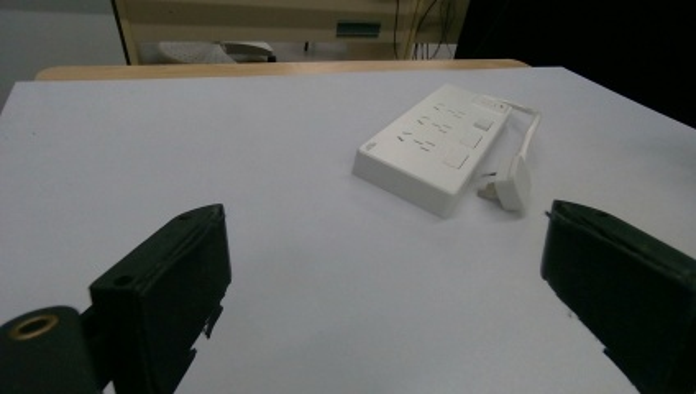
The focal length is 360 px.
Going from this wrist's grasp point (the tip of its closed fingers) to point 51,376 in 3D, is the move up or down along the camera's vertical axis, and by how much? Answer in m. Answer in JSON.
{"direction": "down", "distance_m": 0.016}

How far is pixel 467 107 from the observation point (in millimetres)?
389

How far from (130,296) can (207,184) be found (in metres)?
0.220

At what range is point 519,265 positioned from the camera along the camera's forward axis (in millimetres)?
247

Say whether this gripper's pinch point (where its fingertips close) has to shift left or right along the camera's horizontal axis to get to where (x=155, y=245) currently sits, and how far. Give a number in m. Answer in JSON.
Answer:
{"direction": "left", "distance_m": 0.048}

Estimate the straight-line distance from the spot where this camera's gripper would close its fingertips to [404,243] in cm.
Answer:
13.9

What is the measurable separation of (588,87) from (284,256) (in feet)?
2.035

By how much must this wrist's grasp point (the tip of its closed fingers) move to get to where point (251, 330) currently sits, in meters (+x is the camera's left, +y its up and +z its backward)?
(0.059, -0.061, -0.069)

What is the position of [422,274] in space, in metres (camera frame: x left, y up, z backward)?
(-0.048, -0.050, -0.228)

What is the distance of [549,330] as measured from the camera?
0.683 feet

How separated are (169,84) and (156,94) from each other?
26mm

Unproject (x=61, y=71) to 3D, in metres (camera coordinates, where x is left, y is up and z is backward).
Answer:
(0.330, 0.145, -0.406)

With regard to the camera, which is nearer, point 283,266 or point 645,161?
point 283,266

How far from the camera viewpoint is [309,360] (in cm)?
17.5

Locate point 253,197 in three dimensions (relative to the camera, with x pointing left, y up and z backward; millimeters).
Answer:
(69, 0, -261)

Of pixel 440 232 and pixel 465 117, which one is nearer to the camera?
pixel 440 232

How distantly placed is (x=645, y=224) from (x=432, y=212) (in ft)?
0.648

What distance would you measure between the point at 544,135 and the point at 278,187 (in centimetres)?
32.7

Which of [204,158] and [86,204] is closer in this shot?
[86,204]

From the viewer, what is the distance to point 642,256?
0.213ft

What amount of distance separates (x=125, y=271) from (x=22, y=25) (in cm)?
144.1

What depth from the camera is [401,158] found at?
28.8cm

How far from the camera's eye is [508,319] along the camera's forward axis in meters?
0.210

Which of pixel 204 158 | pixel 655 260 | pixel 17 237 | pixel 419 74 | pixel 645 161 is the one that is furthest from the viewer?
pixel 419 74

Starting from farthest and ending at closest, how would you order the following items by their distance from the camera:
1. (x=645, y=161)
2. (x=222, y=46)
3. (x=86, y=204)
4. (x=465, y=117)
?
(x=222, y=46) → (x=645, y=161) → (x=465, y=117) → (x=86, y=204)

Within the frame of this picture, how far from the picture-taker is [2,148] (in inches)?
10.28

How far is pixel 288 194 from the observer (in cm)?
27.0
